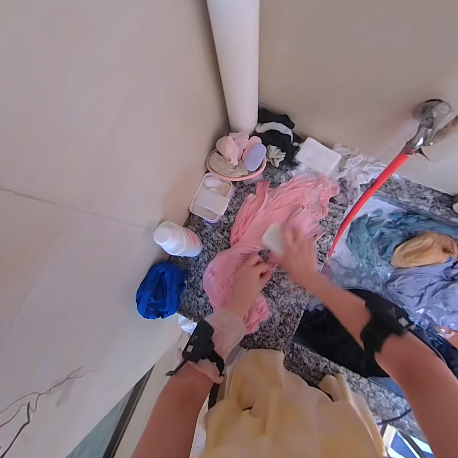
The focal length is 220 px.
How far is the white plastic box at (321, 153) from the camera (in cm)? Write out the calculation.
Endpoints: (300, 145), (336, 166)
Real size ≈ 11.2 cm
Apparent size = √((336 - 300)² + (166 - 145)²) = 42 px
Distance from the camera = focal length · real size / apparent size = 220 · 11.2 / 42 = 58.7 cm
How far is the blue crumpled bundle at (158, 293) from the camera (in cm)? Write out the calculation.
Endpoints: (161, 261), (161, 318)
Real size ≈ 15.1 cm
Apparent size = 318 - 261 = 57 px
Distance from the camera = focal length · real size / apparent size = 220 · 15.1 / 57 = 58.3 cm
